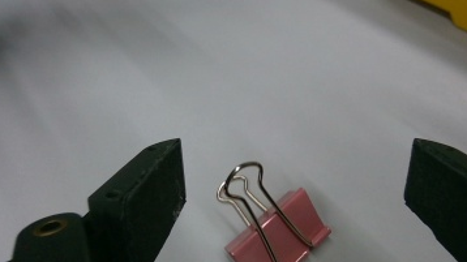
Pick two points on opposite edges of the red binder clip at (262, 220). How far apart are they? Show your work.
Actual size ≈ 5.3 cm
Edges: (224, 183), (301, 259)
Size in the image = √((301 - 224)² + (259 - 183)²) = 108 px
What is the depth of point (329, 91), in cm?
18.7
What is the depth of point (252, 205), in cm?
14.5
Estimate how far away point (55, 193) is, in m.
0.151
